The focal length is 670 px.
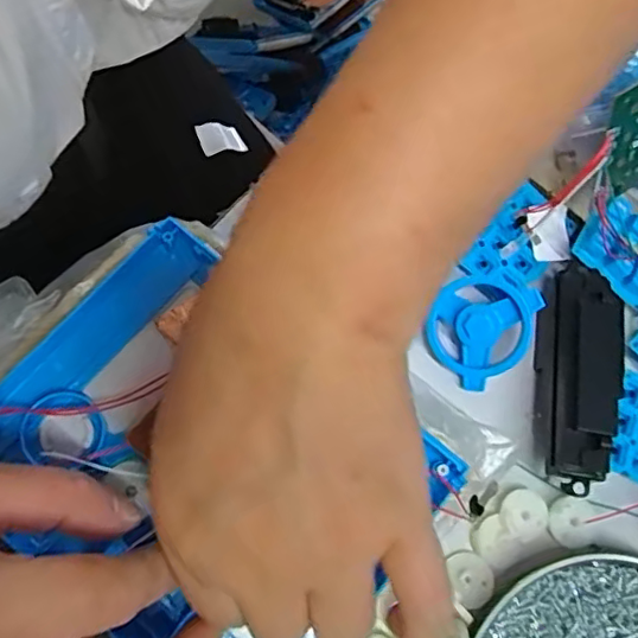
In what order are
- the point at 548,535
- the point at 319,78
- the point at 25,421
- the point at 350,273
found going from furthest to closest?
1. the point at 319,78
2. the point at 548,535
3. the point at 25,421
4. the point at 350,273

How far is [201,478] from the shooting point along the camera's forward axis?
0.600 ft

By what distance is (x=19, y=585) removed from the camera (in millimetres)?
178

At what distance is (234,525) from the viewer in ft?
0.606

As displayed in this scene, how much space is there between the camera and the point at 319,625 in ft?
0.663

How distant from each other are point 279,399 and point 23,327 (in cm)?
13.8

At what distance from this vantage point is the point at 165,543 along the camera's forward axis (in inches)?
7.69

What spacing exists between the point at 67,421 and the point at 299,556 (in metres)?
0.125

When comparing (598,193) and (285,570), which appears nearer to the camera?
(285,570)

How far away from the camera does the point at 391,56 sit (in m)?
0.167

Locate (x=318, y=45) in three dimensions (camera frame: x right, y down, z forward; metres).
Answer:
(-0.001, -0.417, 1.016)

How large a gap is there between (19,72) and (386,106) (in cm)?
12.2

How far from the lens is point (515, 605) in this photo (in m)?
0.289

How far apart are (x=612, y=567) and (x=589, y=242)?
0.490 ft

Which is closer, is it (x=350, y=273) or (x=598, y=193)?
(x=350, y=273)

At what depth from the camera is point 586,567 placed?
292 millimetres

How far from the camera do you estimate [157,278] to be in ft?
0.949

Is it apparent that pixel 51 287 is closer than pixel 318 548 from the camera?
No

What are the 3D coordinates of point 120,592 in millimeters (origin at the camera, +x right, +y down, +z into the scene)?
(-58, 80, 194)

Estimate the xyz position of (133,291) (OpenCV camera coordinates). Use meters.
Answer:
(-0.080, -0.012, 0.287)

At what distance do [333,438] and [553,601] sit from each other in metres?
0.171

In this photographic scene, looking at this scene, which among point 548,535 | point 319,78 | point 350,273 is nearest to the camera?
point 350,273

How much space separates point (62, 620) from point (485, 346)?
21.1 centimetres
